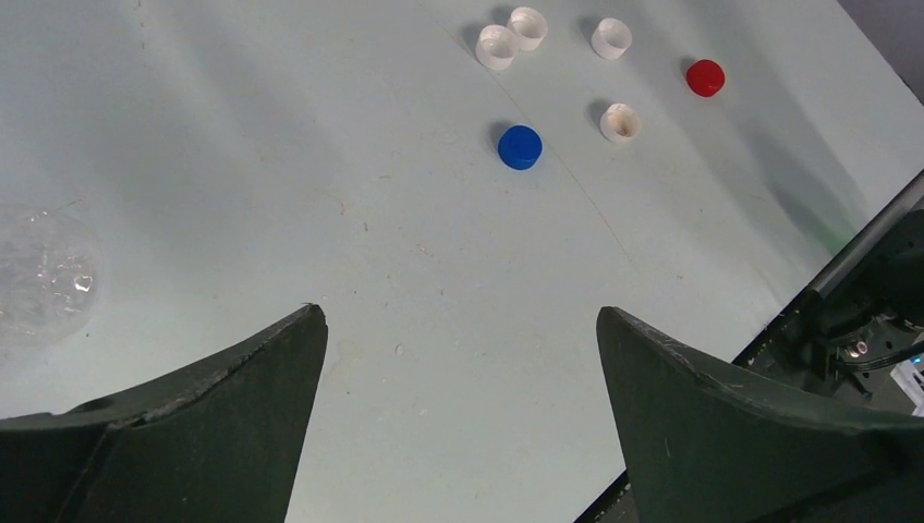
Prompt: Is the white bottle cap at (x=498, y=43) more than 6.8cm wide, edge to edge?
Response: no

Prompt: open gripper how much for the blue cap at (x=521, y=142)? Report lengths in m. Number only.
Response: 0.030

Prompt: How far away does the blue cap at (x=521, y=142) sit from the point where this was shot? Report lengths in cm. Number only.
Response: 33.1

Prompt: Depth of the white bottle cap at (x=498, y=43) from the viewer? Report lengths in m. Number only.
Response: 0.355

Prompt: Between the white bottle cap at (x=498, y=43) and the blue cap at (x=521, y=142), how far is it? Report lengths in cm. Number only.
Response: 8.7

